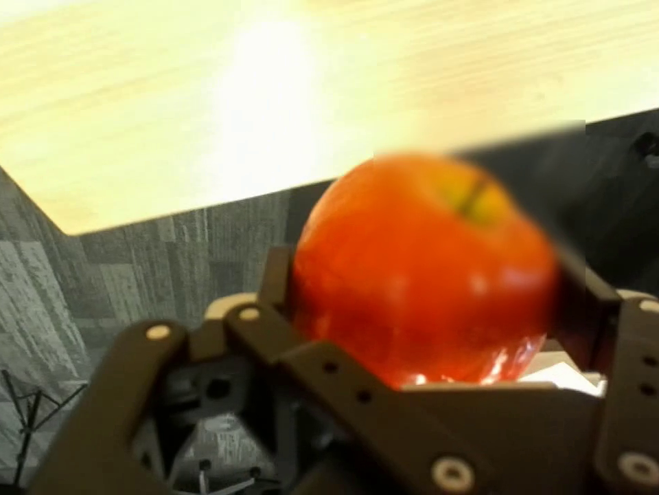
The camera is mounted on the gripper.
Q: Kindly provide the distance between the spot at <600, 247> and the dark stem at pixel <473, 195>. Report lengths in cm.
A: 189.9 centimeters
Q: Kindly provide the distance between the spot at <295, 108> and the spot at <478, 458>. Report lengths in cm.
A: 21.8 centimeters
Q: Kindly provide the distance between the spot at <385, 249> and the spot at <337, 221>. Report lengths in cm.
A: 1.8 centimeters
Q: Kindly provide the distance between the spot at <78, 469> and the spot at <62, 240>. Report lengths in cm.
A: 164.7 centimeters
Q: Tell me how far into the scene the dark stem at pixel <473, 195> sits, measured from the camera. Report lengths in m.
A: It's 0.151 meters away.
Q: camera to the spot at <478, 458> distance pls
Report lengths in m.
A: The spot at <478, 458> sits about 0.069 meters away.
